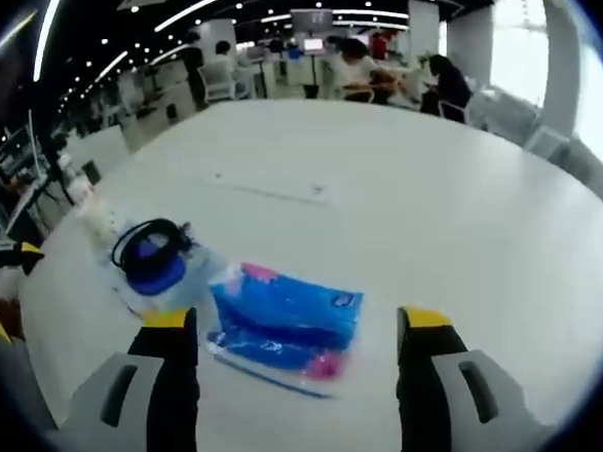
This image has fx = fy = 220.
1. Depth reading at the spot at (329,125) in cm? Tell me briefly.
52.7 centimetres, roughly.
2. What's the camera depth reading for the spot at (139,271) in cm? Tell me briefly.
21.1 centimetres.
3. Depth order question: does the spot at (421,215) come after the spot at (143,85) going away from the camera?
Nope
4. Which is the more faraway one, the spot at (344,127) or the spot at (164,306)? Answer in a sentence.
It's the spot at (344,127).
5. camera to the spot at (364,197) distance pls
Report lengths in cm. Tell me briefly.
Roughly 31.3 centimetres from the viewpoint.
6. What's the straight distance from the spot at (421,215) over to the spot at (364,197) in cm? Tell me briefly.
Just about 9.0 centimetres.
